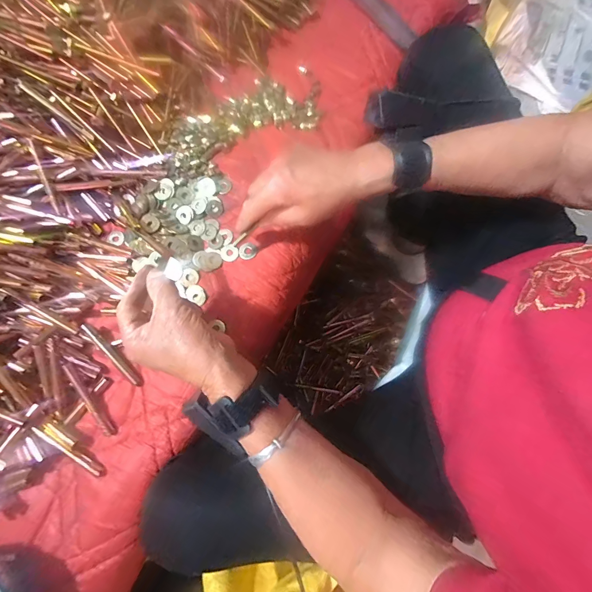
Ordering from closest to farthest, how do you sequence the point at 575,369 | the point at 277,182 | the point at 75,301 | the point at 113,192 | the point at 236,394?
the point at 575,369, the point at 236,394, the point at 277,182, the point at 75,301, the point at 113,192

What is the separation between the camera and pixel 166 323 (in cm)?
27.1

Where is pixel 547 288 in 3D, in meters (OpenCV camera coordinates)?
(0.194, -0.006, 0.251)

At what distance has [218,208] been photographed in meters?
0.419

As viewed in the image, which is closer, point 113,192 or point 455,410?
point 455,410

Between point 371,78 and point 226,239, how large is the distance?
0.307 metres

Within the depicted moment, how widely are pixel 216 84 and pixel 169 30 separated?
3.82 inches

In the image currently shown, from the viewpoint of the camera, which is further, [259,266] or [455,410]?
[259,266]

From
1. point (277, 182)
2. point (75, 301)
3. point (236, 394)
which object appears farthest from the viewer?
point (75, 301)

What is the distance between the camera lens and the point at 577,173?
11.07 inches

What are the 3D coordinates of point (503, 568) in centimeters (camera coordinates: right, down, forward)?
(12.6, 16.5, 19.7)

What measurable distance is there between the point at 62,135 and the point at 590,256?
56.6 cm

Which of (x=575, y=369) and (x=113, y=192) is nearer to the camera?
(x=575, y=369)

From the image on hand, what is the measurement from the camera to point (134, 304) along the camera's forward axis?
0.293 m

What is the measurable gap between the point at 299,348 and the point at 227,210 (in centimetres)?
44.2

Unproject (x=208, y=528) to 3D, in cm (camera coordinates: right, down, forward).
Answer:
(-8.1, 21.7, 30.4)

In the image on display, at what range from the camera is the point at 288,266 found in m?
0.404

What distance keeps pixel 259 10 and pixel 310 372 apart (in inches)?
26.09

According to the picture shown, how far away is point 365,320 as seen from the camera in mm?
710

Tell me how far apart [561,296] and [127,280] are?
0.427 metres

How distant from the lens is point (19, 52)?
15.52 inches

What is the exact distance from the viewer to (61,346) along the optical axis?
0.367 meters

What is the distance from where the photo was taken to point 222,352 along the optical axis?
0.275 metres
